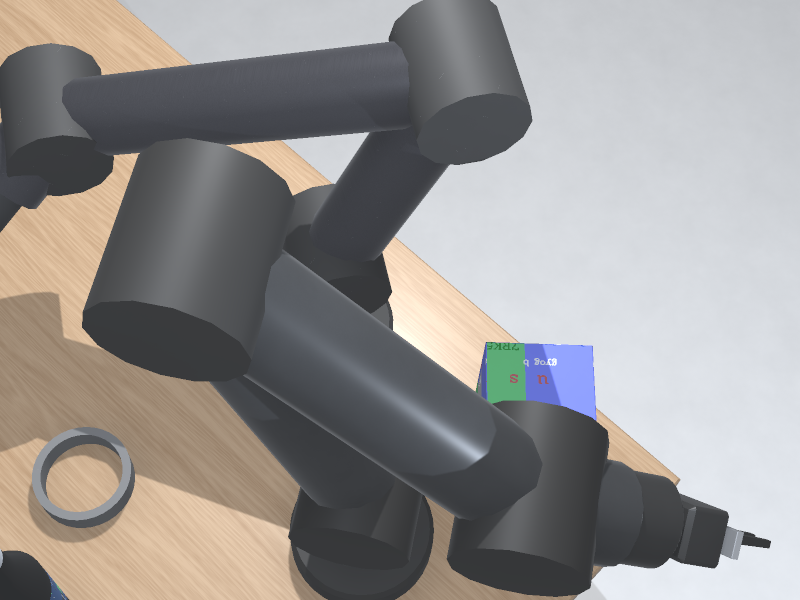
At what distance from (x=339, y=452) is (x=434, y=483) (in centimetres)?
11.1

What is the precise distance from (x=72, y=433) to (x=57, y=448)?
0.020 metres

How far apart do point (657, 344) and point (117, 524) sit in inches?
42.14

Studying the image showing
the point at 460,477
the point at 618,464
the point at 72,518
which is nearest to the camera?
the point at 460,477

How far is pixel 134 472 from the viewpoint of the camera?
120.4 cm

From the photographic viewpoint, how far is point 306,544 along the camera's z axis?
3.408 feet

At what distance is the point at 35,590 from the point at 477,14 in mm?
566

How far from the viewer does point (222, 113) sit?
0.977 metres

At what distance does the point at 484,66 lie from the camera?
35.23 inches

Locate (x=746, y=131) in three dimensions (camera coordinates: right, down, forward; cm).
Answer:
(60.4, -29.3, 219.8)

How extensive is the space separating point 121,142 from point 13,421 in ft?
1.162

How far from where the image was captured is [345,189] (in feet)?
3.403

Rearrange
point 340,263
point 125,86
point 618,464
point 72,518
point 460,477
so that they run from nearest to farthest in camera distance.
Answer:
point 460,477 < point 618,464 < point 125,86 < point 340,263 < point 72,518

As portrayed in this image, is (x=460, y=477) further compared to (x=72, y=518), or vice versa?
(x=72, y=518)

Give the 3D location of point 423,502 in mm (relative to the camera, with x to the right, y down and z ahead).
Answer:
(22, 187, 1165)

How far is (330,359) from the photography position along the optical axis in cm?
76.4

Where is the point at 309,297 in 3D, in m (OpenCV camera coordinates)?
(-0.054, -0.002, 0.757)

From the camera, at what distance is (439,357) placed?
4.174 feet

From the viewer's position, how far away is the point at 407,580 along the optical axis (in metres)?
1.133

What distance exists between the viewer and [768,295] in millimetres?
2050

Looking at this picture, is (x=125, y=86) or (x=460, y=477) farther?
(x=125, y=86)

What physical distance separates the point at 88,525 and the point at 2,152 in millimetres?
360
